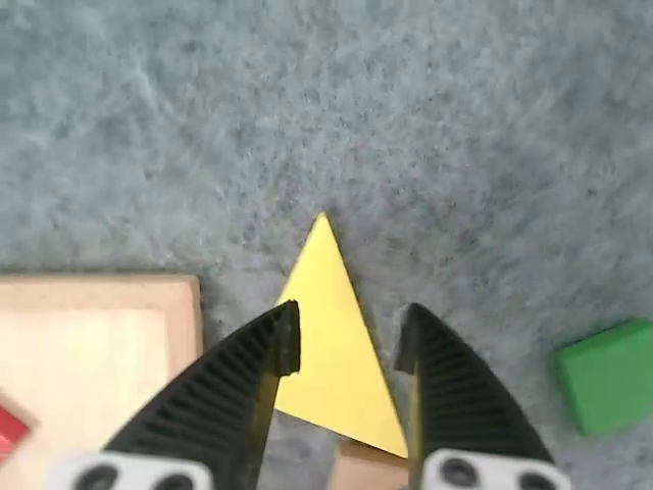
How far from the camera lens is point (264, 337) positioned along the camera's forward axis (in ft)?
0.372

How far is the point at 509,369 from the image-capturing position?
172 millimetres

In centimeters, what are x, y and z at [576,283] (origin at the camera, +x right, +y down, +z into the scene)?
(8.7, 1.4, 16.6)

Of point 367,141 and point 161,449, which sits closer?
point 161,449

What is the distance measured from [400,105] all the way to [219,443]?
0.376ft

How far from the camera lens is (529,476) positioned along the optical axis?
73 mm

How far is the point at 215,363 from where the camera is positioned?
102 mm

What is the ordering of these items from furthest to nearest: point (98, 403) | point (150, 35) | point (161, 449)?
point (98, 403)
point (150, 35)
point (161, 449)

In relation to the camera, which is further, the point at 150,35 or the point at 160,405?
the point at 150,35

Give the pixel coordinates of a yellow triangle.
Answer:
[331,337]

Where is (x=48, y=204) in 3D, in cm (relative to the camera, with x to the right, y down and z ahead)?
(-9.6, -1.4, 15.4)

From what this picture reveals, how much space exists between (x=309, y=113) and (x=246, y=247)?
0.050m

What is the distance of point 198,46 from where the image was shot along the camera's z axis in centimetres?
14.6

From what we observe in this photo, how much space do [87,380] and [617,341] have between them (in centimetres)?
18.9

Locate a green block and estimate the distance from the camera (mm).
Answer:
(611,372), 165 mm

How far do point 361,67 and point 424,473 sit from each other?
0.120 m

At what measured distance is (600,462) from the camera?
18.2 centimetres

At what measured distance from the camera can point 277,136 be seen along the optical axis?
152 mm

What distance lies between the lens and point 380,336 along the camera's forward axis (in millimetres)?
168
